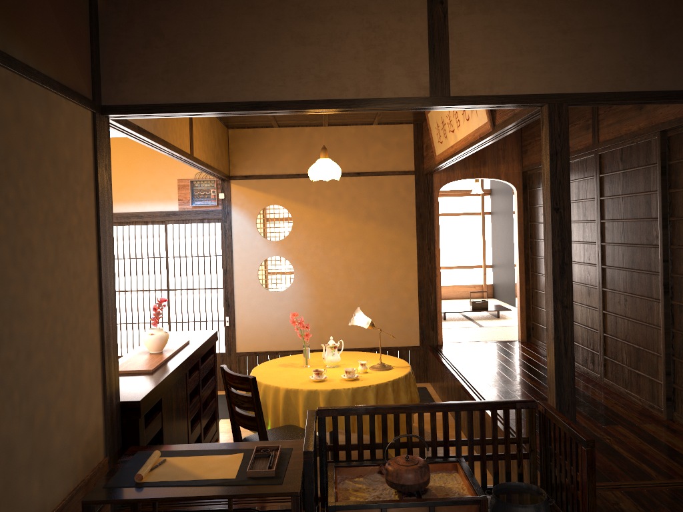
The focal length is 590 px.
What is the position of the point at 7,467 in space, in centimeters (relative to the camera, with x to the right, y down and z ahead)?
(-115, 79, 203)

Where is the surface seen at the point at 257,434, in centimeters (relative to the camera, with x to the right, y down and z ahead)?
(-56, 131, 397)

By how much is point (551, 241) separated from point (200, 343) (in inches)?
112

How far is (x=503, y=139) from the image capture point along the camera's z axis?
691 cm

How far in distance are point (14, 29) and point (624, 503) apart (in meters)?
3.40

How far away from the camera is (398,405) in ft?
9.77

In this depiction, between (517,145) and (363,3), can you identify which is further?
(517,145)

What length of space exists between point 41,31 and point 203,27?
32.1 inches

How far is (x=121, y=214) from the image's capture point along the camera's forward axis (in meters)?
6.81

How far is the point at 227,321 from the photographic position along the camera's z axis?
684cm

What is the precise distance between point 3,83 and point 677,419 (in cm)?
438

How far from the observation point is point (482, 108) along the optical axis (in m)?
3.08

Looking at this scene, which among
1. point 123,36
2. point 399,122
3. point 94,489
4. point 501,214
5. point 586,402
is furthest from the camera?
point 501,214

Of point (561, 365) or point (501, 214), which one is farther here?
point (501, 214)

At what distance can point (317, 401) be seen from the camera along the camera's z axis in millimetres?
4230

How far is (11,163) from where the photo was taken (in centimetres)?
212

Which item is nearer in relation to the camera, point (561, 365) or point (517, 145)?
point (561, 365)

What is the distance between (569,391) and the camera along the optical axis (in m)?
3.03

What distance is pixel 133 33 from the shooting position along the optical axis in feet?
9.70

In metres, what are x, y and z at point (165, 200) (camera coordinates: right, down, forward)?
(-2.04, -0.45, 6.83)

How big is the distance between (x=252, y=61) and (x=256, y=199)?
394cm

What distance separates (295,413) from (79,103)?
2.61m

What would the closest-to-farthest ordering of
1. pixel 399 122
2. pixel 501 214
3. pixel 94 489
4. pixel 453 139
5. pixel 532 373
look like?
1. pixel 94 489
2. pixel 453 139
3. pixel 532 373
4. pixel 399 122
5. pixel 501 214
